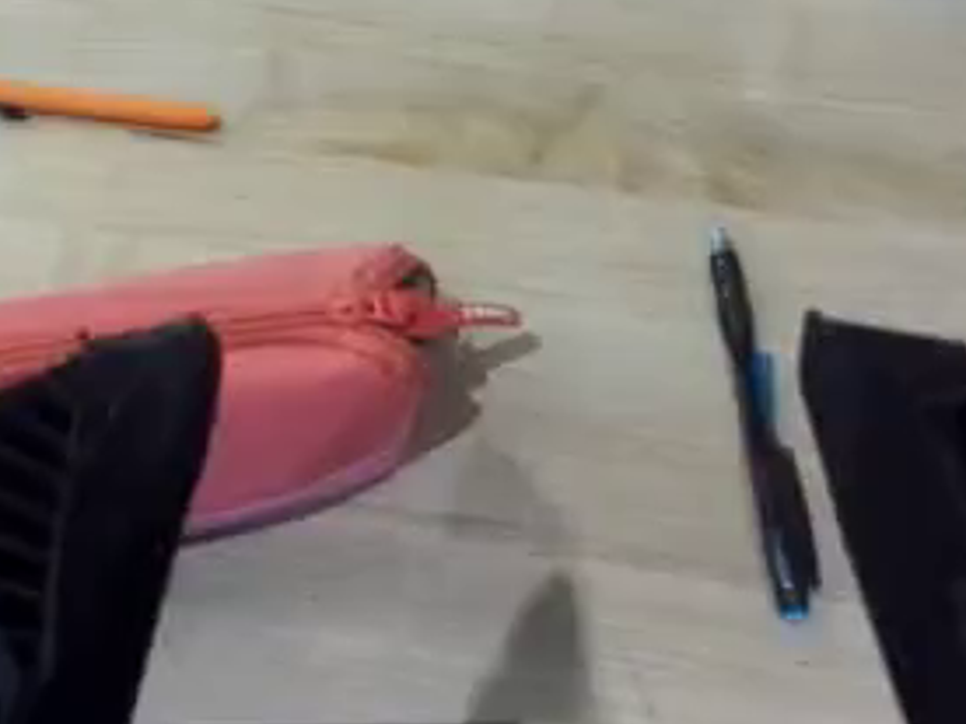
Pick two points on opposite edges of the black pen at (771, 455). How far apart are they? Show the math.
Real span ≈ 13.2 cm
Opposite edges: (730, 240), (802, 618)
Span in the image = sqrt((802 - 730)^2 + (618 - 240)^2) = 385 px
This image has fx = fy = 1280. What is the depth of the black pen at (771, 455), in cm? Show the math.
Distance from the camera = focal length * real span / span in the image = 1280 * 13.2 / 385 = 43.9 cm
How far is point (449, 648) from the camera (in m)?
0.42
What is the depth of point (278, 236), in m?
0.49
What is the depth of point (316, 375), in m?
0.38
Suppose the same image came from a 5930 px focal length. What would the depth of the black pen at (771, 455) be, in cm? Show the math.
Distance from the camera = focal length * real span / span in the image = 5930 * 13.2 / 385 = 203.3 cm
